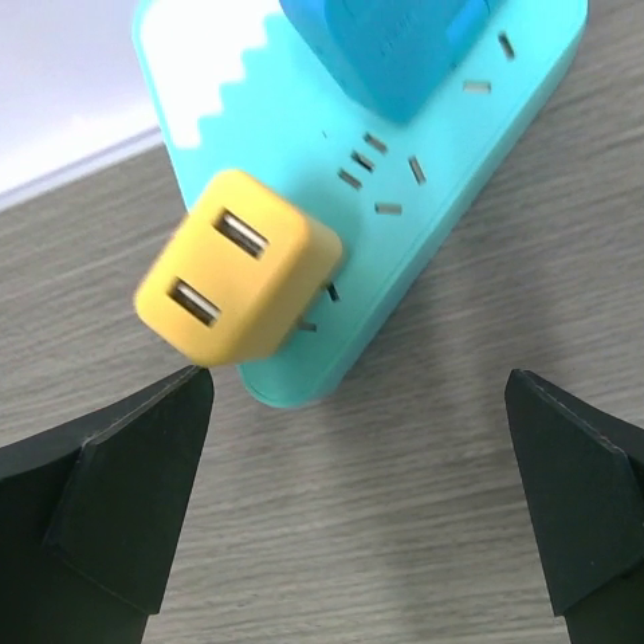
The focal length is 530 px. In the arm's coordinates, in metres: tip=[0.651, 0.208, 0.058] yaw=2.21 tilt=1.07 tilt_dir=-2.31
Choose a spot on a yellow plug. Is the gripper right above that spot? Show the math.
Yellow plug: pixel (246, 264)
Spot straight below the gripper: (384, 388)
Error right in the image: about -0.006 m
Error up in the image: about 0.022 m
Image right, in the arm's axes = (cos(yaw), sin(yaw)) = (cos(2.21), sin(2.21)) = (-0.597, 0.803)
Image up, in the arm's axes = (-sin(yaw), cos(yaw)) = (-0.803, -0.597)
Move = error right * image right + error up * image up = -0.006 * (-0.597, 0.803) + 0.022 * (-0.803, -0.597) = (-0.014, -0.018) m
New position = tip + move = (0.651, 0.208) + (-0.014, -0.018) = (0.637, 0.190) m
Length of the move = sqrt((-0.014)^2 + (-0.018)^2) = 0.023 m
Lined up (within 0.02 m)? 0.023 >= 0.02, so no
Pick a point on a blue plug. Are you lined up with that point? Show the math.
Blue plug: pixel (388, 50)
Spot straight below the gripper: (384, 388)
Error right in the image: about 0.021 m
Error up in the image: about 0.072 m
Image right, in the arm's axes = (cos(yaw), sin(yaw)) = (cos(2.21), sin(2.21)) = (-0.597, 0.803)
Image up, in the arm's axes = (-sin(yaw), cos(yaw)) = (-0.803, -0.597)
Move = error right * image right + error up * image up = 0.021 * (-0.597, 0.803) + 0.072 * (-0.803, -0.597) = (-0.070, -0.026) m
New position = tip + move = (0.651, 0.208) + (-0.070, -0.026) = (0.581, 0.182) m
Length of the move = sqrt((-0.070)^2 + (-0.026)^2) = 0.075 m
Lined up (within 0.02 m)? 0.075 >= 0.02, so no
